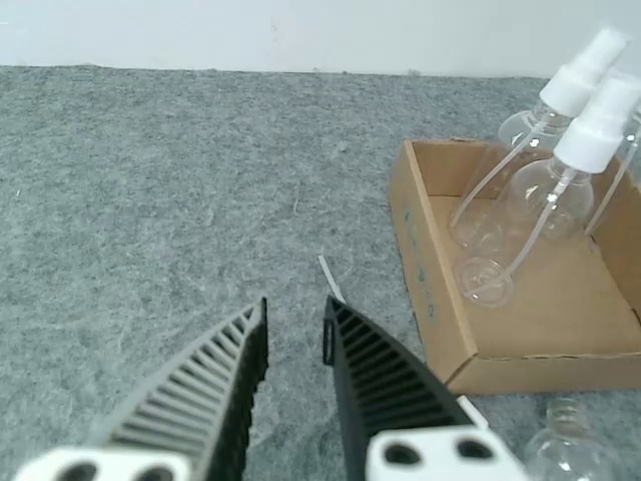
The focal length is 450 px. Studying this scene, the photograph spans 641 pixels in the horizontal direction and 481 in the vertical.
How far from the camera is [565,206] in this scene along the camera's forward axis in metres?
0.229

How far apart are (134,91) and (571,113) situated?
33.7cm

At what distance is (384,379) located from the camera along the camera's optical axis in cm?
9.8

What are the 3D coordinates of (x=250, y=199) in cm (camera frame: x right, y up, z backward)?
(-5.0, 3.1, -32.9)

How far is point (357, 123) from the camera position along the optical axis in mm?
403

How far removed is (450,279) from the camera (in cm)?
23.6

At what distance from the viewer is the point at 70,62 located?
0.405 m

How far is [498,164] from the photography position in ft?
0.898

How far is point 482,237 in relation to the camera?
281 millimetres

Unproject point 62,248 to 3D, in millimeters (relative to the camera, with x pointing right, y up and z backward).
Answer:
(-161, -3, -284)

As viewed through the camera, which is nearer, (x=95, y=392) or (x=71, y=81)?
(x=95, y=392)

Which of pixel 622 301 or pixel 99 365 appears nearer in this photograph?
pixel 99 365

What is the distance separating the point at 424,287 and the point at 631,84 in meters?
0.138

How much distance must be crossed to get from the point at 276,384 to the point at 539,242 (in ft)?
0.530

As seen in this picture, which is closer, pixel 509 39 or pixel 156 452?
pixel 156 452

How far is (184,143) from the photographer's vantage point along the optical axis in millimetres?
359

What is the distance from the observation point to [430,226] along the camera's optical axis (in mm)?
258

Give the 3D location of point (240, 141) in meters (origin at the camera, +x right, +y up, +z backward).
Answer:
(-0.065, 0.083, -0.369)

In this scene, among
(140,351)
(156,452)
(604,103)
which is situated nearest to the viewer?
(156,452)

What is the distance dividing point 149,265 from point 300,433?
0.138 m

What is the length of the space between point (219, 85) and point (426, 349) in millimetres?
298

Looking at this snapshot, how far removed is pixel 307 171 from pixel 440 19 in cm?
21.1

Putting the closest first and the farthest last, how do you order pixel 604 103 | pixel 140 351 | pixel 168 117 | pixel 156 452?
pixel 156 452
pixel 604 103
pixel 140 351
pixel 168 117
